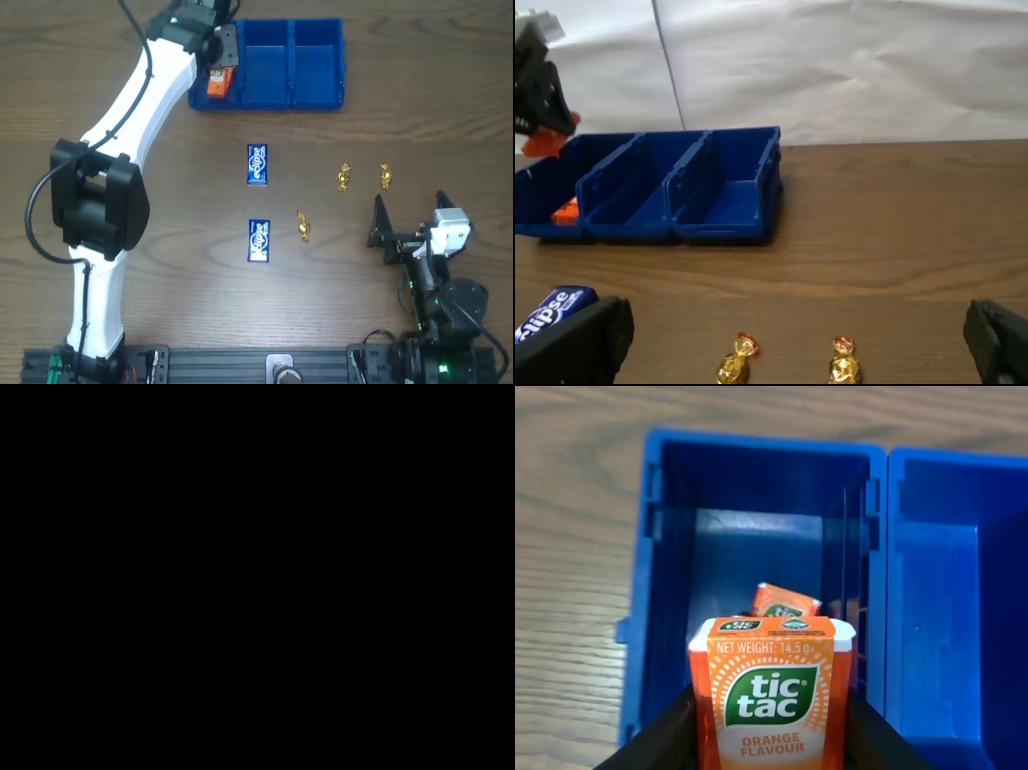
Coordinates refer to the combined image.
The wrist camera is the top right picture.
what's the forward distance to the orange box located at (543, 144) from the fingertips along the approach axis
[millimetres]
approx. 292 mm
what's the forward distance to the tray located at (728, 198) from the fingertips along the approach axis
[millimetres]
approx. 342 mm
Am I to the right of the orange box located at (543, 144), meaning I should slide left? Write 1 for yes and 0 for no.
1
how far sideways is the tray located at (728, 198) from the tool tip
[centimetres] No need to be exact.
left 11 cm
